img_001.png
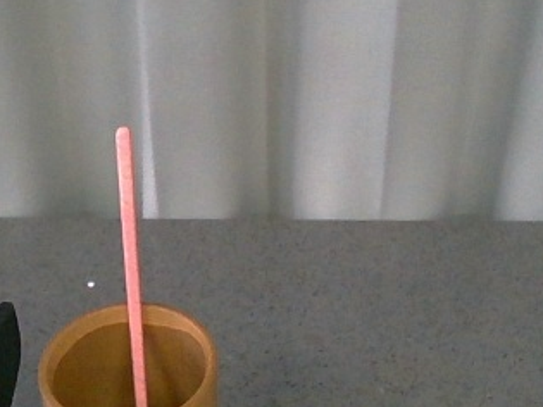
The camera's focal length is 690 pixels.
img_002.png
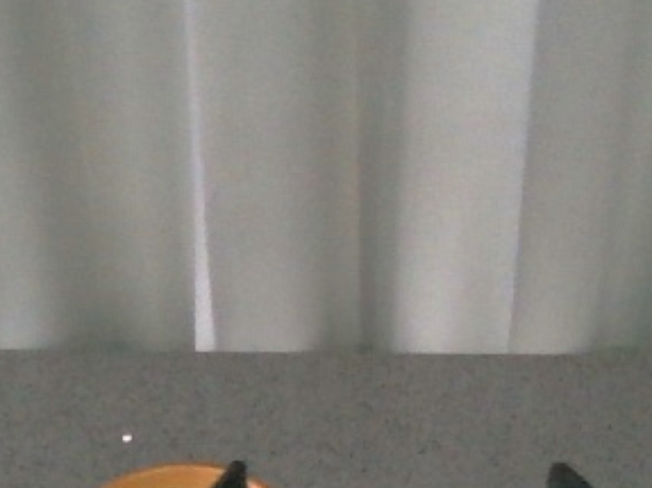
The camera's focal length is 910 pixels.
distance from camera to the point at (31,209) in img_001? About 25.7 inches.
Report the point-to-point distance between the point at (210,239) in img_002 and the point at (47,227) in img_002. About 4.6 inches.
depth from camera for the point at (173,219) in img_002 About 25.0 inches.
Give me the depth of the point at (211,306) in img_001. About 21.5 inches.
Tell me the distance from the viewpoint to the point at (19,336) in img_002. About 25.6 inches.
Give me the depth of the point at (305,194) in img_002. About 23.3 inches.
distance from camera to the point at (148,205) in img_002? About 24.9 inches.
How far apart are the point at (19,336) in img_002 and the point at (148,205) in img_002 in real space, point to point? About 5.4 inches.
